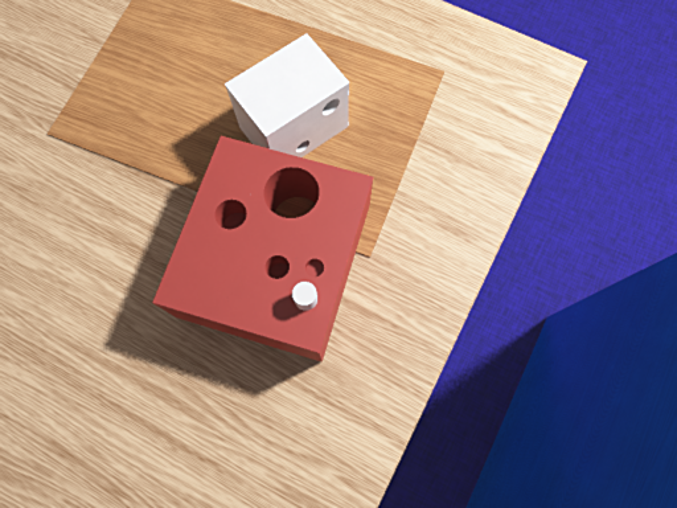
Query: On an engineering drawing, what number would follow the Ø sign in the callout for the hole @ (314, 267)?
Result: 1.5 cm.
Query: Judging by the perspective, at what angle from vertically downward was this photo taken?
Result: 17 degrees.
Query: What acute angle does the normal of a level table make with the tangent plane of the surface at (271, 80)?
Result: 90 degrees.
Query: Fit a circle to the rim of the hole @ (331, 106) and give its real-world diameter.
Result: 1.9 cm.
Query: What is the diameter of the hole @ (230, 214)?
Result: 2.7 cm.
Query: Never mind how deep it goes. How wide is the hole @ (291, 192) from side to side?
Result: 4.7 cm.
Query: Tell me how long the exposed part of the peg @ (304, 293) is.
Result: 2.0 cm.
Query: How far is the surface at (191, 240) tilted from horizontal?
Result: 0 degrees.
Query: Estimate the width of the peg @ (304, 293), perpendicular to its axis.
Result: 1.8 cm.
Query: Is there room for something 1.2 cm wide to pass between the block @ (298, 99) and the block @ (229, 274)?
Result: No.
